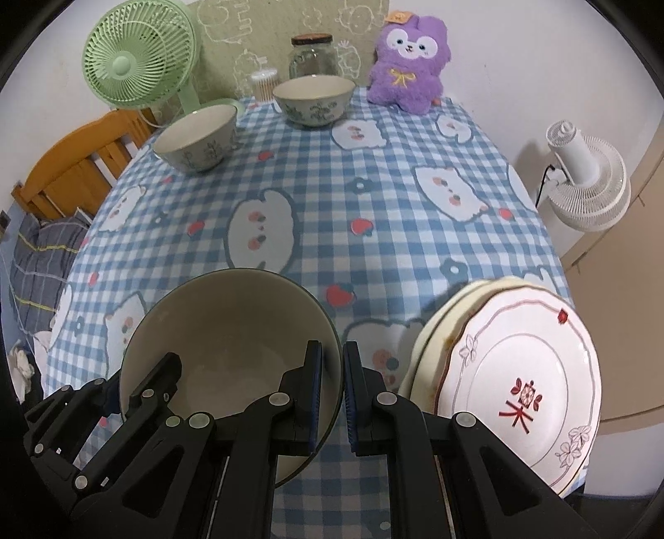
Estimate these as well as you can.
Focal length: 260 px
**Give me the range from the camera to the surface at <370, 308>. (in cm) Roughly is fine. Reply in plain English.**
From where the picture was taken, the surface at <370, 308> is about 21 cm away.

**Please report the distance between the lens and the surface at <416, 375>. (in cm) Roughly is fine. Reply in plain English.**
The surface at <416, 375> sits 15 cm from the camera.

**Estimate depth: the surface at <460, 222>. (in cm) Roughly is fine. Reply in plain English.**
The camera's distance to the surface at <460, 222> comes out to 25 cm.

